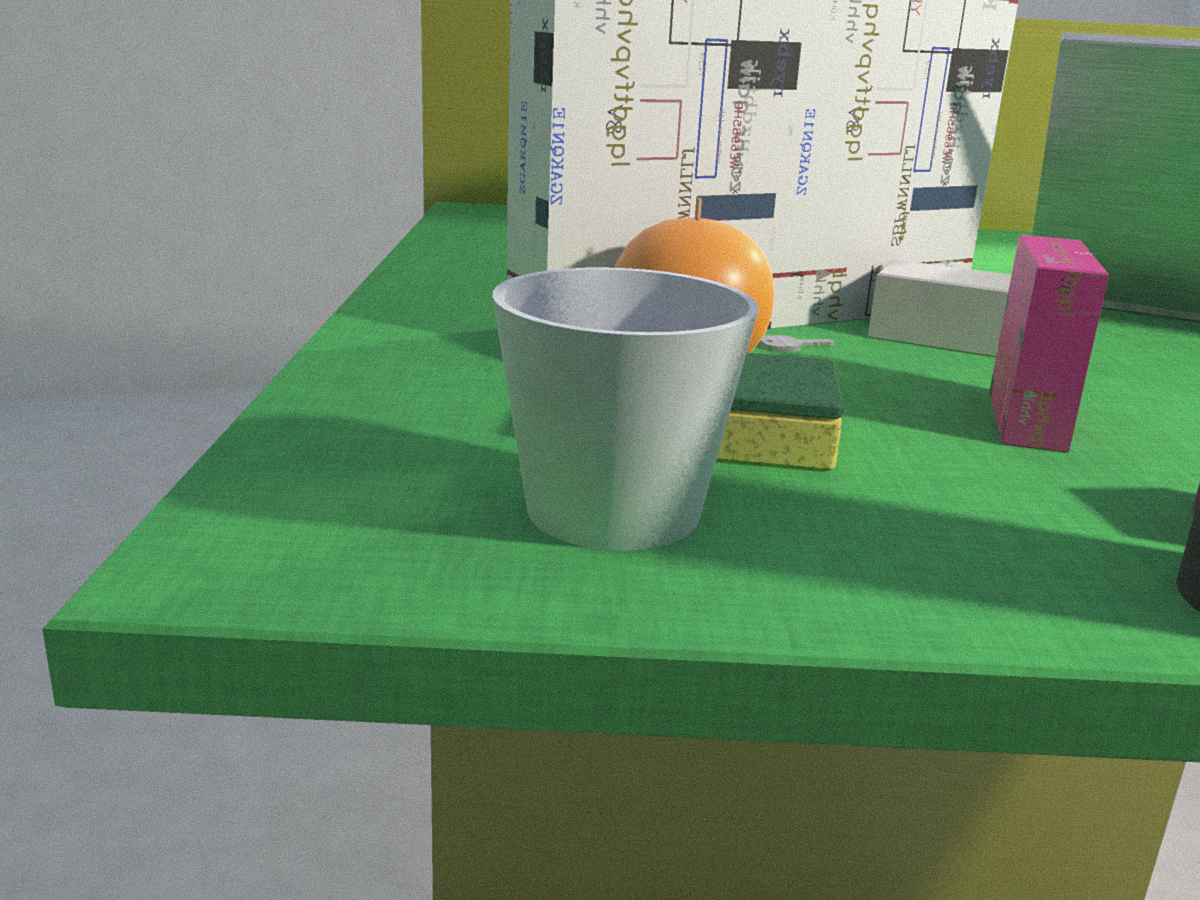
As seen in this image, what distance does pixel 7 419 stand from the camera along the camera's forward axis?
265.9 centimetres

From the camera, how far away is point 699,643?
0.317m

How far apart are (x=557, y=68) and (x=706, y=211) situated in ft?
0.377

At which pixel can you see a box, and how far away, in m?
(1046,342), 0.458 m

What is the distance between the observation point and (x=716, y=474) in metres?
0.433

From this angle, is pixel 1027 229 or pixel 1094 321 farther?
pixel 1027 229

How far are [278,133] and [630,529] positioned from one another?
2665mm

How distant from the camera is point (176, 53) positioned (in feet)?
8.601

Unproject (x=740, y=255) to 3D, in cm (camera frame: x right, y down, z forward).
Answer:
(6.6, -9.1, 51.3)

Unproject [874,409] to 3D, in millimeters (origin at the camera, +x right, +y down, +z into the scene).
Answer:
(128, -19, 514)

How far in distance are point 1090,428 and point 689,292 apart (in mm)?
224

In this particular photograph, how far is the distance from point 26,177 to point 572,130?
2.529 meters

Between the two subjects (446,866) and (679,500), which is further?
(446,866)

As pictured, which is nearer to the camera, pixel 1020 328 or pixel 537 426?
pixel 537 426

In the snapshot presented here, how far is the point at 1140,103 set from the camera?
1.965 ft

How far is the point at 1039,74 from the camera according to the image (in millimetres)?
931

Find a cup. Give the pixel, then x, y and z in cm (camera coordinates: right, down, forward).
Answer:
(620, 397), at (0.6, -1.6, 33.8)

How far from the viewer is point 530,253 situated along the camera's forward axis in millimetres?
570

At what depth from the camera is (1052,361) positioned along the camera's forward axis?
0.460 m
